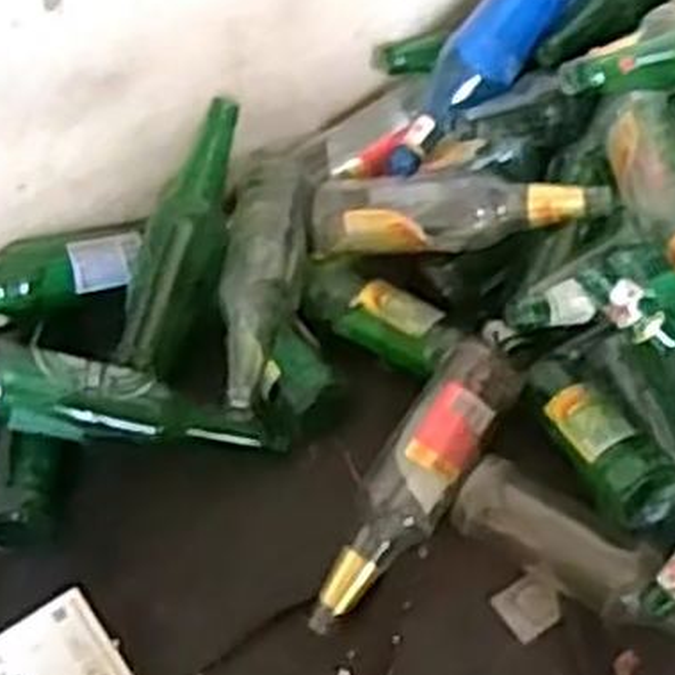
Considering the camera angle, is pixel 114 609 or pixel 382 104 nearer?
pixel 114 609

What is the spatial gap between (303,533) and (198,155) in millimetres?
349

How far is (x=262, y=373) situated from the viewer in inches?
39.54

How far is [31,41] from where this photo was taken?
938mm

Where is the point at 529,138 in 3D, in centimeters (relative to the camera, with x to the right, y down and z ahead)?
(17.7, -18.4, 109.1)

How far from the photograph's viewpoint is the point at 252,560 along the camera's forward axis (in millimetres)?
998

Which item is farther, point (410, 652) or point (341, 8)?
point (341, 8)

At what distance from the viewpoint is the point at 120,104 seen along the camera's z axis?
1009mm

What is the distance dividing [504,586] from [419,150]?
1.239 ft

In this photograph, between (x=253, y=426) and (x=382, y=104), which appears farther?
(x=382, y=104)

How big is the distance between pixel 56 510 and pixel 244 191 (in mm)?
326

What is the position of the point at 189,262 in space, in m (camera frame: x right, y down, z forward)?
(-0.131, -0.066, 1.057)

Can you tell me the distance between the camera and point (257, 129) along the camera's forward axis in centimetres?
110.5

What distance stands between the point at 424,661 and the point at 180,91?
521 millimetres

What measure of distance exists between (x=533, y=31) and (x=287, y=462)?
1.455 feet

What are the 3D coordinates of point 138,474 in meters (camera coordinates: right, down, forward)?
(-0.170, 0.117, 1.016)

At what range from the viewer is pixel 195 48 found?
1.020m

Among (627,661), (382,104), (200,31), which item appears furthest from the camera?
(382,104)

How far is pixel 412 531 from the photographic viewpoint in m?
0.941

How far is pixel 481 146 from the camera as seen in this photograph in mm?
1140

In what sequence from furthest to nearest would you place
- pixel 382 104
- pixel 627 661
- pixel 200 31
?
1. pixel 382 104
2. pixel 200 31
3. pixel 627 661

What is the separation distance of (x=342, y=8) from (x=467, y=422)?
403 mm

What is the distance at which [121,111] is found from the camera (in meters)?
1.013
